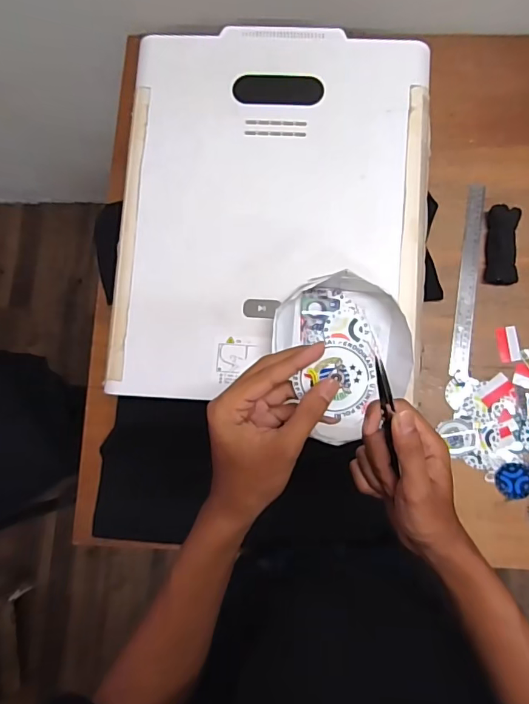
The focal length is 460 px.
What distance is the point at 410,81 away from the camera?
1.955 feet

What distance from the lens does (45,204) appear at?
5.797ft

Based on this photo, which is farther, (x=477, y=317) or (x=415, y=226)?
(x=477, y=317)

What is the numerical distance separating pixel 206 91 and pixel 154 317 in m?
0.321

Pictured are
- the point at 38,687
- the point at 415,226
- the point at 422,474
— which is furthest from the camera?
the point at 38,687

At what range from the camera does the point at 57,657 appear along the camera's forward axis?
4.829 feet

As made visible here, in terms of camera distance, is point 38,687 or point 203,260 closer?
point 203,260

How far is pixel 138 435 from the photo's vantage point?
73.3cm

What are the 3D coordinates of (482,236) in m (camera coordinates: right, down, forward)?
(0.361, -0.191, 0.725)

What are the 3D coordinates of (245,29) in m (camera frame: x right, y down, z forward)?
(-0.024, -0.450, 0.640)

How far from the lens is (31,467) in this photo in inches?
44.67

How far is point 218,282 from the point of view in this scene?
60.3 centimetres

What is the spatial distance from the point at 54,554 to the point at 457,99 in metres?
1.666

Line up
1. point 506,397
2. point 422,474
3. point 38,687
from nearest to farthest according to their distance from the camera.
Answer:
point 422,474, point 506,397, point 38,687

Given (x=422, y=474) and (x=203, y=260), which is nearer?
(x=422, y=474)

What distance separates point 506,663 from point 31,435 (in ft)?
3.507

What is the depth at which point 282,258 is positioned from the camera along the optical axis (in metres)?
0.593

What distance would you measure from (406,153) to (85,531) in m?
0.724

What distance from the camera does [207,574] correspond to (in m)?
0.351

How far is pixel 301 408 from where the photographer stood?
0.349 m

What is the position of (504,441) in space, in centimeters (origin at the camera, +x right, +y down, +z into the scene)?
(37.4, 14.0, 68.0)

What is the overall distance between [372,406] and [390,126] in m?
0.417

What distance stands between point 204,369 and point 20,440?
0.728 m
